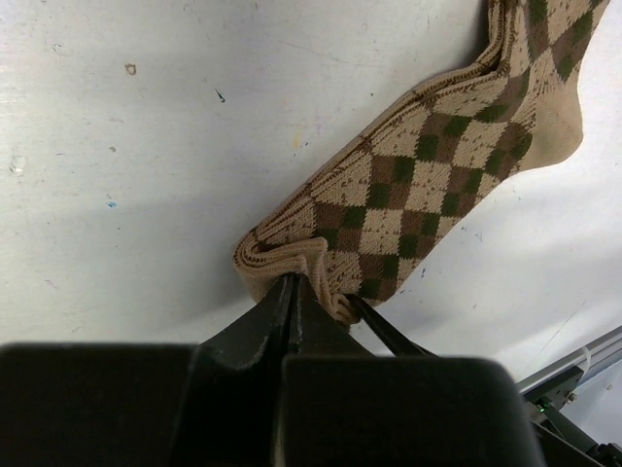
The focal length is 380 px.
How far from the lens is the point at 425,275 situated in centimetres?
21.7

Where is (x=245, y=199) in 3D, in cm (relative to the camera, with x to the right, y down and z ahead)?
(-2.3, -1.3, 13.9)

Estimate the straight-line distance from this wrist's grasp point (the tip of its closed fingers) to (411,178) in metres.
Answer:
0.068

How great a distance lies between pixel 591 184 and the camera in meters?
0.265

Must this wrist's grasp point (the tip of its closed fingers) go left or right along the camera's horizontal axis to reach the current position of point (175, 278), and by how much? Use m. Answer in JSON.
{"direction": "left", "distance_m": 0.043}

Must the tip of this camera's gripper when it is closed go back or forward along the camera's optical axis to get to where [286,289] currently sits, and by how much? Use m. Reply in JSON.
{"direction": "back", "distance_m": 0.029}

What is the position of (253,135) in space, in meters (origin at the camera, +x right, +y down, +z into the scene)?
(-0.019, -0.034, 0.129)

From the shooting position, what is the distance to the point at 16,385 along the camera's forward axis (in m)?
0.032

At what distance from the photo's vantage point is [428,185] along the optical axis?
0.172m

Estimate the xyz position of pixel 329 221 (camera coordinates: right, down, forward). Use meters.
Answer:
(0.008, -0.006, 0.156)

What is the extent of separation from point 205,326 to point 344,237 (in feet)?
0.225

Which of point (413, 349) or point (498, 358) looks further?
point (498, 358)

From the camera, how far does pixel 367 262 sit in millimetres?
175

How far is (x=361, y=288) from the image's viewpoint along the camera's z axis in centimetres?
18.0

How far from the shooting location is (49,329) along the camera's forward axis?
125 millimetres

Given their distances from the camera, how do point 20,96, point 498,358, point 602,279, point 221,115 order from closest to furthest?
point 20,96, point 221,115, point 498,358, point 602,279

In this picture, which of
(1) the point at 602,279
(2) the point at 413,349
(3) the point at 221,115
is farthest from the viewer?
(1) the point at 602,279

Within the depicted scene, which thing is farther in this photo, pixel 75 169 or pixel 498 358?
pixel 498 358

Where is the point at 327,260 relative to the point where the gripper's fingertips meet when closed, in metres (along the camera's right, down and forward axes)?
(0.013, -0.007, 0.015)

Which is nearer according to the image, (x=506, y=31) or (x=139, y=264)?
(x=139, y=264)

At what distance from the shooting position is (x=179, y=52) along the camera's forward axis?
0.107 meters

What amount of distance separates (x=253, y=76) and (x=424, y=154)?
0.081 meters

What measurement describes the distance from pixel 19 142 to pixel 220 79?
5.7 centimetres

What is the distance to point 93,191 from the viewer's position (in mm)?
112

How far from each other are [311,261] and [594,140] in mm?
213

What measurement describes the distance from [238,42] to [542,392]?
0.473 metres

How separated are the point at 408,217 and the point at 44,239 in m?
0.140
